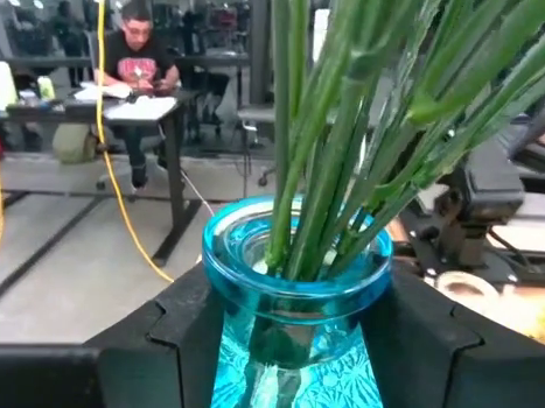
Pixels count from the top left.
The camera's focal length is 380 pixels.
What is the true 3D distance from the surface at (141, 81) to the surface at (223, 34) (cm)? 128.3 centimeters.
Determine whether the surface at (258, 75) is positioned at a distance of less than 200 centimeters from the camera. Yes.
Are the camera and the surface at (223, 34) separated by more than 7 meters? No.
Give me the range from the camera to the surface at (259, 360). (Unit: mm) 88 millimeters.
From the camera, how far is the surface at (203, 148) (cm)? 353.3 centimeters.
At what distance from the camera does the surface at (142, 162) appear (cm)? 262.7 centimeters.
